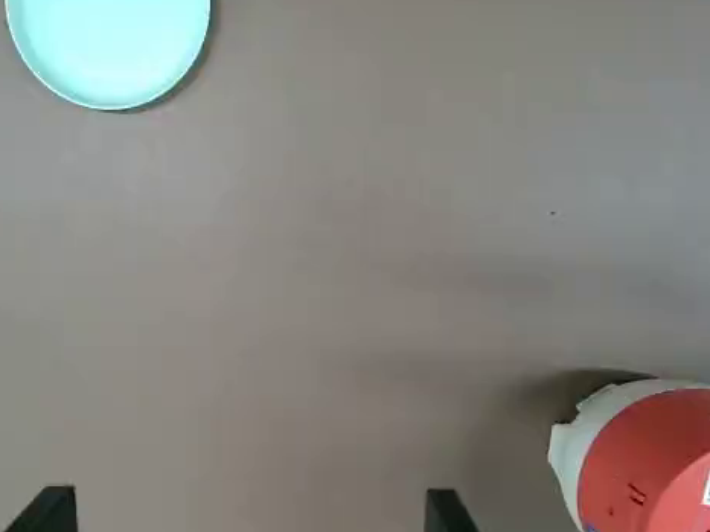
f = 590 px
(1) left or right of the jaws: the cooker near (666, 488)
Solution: right
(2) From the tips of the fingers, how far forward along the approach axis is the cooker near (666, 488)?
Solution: 24.9 centimeters
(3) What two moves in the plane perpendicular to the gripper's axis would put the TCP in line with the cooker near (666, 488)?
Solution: right 27.2 centimeters, down 11.0 centimeters
